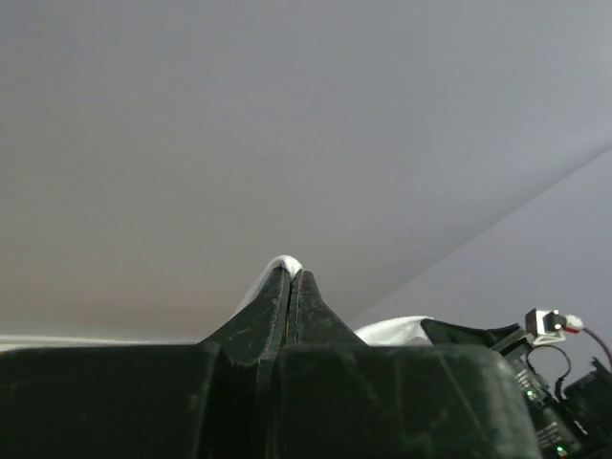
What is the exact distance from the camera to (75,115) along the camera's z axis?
29.5 centimetres

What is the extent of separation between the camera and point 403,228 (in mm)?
669

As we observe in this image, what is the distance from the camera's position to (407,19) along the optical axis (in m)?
0.335

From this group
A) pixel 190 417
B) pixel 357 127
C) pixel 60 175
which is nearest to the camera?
pixel 190 417

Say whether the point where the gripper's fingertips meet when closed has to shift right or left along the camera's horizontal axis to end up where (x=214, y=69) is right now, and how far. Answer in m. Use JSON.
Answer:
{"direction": "left", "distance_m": 0.072}

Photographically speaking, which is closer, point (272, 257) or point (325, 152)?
point (325, 152)

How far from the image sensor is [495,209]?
763 mm

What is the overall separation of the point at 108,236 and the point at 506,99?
1.710ft

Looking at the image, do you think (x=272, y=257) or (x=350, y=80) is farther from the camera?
(x=272, y=257)

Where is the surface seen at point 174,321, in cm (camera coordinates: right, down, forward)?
(-23.4, 15.2, 65.2)

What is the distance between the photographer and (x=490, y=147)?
1.856 feet

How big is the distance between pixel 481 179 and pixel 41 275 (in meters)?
0.656

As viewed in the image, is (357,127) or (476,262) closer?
(357,127)

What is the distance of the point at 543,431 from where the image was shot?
16.26 inches

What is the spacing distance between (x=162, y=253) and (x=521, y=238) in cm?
71.3

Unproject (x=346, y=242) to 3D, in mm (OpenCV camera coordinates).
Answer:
(64, 13, 637)

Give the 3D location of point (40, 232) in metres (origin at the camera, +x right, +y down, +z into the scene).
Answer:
(-0.277, -0.002, 0.382)

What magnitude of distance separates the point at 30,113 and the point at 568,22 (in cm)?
54.7

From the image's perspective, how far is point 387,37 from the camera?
34.3 cm

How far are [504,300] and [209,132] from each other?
71.5 cm

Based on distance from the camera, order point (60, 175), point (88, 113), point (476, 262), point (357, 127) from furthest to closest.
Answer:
point (476, 262), point (357, 127), point (60, 175), point (88, 113)

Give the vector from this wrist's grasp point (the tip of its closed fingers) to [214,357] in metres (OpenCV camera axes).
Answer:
(-0.004, -0.003, -0.110)

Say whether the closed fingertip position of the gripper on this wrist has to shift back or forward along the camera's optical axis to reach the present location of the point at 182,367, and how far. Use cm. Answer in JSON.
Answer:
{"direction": "back", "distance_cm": 11.7}

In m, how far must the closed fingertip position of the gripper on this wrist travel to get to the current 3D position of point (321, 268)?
0.535

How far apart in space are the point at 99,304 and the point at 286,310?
0.523m

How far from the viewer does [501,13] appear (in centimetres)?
37.4

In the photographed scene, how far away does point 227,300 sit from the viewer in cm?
65.7
